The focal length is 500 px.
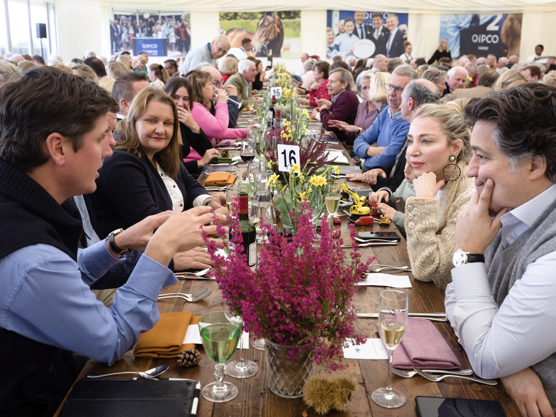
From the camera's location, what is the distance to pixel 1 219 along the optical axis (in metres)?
1.18

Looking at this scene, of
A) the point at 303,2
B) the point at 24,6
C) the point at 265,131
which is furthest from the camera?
the point at 303,2

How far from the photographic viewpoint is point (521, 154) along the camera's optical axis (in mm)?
1381

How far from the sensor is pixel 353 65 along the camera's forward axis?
1535 centimetres

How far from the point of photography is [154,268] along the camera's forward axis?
1291mm

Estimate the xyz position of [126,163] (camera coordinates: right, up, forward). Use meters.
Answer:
(-0.71, 0.21, 2.37)

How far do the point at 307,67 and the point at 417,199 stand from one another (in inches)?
390

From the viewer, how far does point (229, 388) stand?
1.17 m

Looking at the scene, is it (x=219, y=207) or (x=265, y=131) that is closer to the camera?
(x=219, y=207)

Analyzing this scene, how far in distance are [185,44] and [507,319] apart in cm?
1780

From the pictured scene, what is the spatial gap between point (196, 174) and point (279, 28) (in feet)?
46.5

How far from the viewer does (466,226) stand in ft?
5.27

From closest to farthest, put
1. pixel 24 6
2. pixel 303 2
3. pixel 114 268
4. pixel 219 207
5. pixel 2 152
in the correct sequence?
pixel 2 152 → pixel 114 268 → pixel 219 207 → pixel 24 6 → pixel 303 2

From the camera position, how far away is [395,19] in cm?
1715

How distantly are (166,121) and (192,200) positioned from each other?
20.1 inches

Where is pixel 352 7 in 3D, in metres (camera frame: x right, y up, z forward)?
(2.50, 6.77, 16.96)

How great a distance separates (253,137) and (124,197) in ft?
5.05

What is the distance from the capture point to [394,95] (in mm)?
4501

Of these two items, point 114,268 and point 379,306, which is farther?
point 114,268

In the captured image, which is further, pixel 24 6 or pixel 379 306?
pixel 24 6

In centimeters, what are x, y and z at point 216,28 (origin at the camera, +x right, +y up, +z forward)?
(-212, 624, 1744)

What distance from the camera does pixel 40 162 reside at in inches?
50.4

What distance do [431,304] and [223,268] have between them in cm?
87
